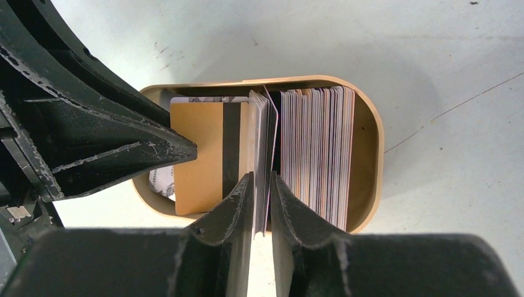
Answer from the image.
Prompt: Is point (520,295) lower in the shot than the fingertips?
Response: Yes.

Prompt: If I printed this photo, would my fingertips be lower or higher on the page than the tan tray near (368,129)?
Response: Lower.

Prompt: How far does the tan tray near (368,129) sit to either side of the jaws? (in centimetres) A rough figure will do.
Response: 6 cm right.

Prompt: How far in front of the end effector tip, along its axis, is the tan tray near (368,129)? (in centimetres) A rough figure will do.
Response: 2 cm.

